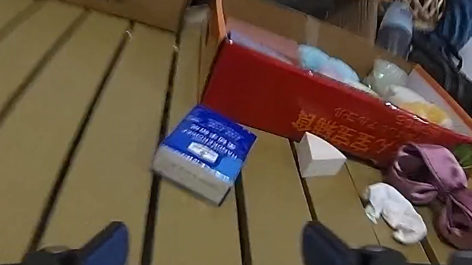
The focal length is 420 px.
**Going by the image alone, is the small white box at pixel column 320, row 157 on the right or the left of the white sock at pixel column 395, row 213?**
Left

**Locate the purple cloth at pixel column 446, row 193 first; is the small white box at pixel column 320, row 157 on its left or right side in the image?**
Left

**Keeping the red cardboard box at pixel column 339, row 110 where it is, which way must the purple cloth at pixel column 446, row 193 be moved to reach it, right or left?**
Left

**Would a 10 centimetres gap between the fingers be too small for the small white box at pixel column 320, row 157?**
No

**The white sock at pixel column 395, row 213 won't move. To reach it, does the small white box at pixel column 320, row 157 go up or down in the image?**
Down

